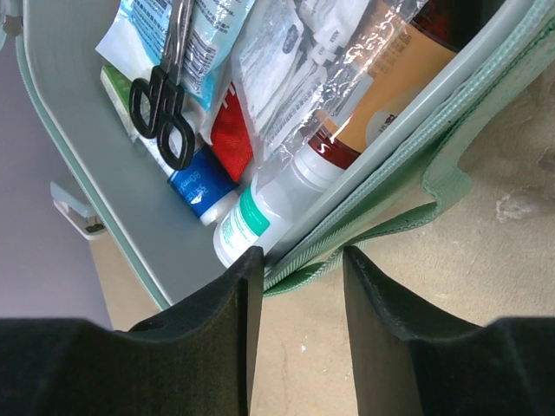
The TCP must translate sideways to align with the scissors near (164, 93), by 8 centimeters left.
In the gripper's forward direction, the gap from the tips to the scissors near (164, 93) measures 10 centimeters.
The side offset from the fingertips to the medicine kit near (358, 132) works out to 2 centimeters right.
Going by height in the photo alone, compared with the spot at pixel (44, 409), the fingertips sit higher.
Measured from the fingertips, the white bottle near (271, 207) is 4 centimeters away.
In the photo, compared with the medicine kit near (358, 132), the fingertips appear lower.
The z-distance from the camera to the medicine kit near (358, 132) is 14 centimeters.
